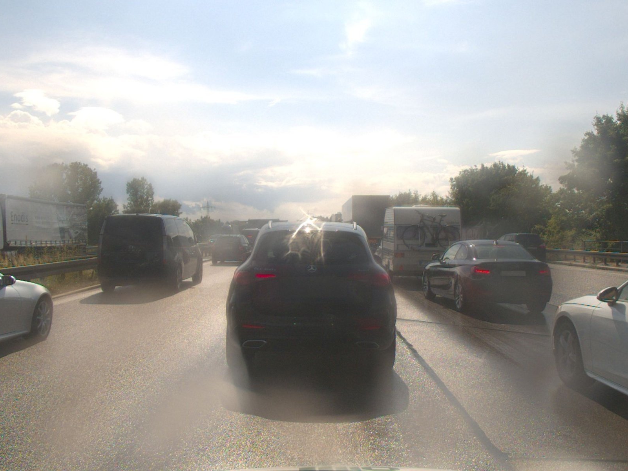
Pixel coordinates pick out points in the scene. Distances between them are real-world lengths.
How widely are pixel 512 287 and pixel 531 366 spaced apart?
182 inches

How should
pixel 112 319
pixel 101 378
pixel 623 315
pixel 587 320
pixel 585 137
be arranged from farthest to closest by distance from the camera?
pixel 585 137, pixel 112 319, pixel 101 378, pixel 587 320, pixel 623 315

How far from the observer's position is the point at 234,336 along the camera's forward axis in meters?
6.24

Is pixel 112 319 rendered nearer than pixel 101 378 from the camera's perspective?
No

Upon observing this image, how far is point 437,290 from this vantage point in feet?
48.7

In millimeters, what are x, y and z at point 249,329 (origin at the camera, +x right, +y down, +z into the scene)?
(-646, 898, 6355)

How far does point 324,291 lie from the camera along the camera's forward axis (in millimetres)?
6351

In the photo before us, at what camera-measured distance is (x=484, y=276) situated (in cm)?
1233

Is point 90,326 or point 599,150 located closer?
point 90,326

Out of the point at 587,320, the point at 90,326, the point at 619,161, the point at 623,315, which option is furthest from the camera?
the point at 619,161

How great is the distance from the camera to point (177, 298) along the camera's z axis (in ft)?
50.3

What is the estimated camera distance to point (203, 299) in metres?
15.1

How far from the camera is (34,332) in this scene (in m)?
8.72

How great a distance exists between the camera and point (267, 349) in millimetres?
6245

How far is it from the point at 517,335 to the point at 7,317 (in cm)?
729

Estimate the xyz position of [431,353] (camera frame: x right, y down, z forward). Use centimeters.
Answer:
(157, 151, 848)

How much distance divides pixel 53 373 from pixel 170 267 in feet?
28.3

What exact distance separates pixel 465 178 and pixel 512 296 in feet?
192

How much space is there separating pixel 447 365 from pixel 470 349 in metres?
1.27

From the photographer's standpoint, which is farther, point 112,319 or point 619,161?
point 619,161

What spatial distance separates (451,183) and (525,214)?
489 inches

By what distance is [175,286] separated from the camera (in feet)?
53.0

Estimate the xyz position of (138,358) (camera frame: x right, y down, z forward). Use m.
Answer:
(-2.22, 1.48, 8.02)
